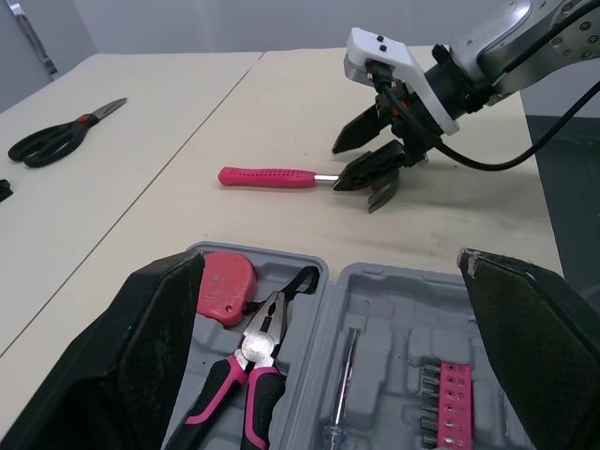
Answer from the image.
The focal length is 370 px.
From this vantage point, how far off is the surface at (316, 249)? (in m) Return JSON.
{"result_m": 0.308}
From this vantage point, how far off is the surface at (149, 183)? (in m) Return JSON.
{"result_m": 0.417}
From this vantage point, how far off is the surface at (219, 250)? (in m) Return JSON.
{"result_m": 0.303}
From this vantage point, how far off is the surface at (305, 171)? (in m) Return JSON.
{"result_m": 0.369}
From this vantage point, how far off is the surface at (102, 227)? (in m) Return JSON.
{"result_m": 0.371}
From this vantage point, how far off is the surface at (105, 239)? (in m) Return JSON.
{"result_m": 0.357}
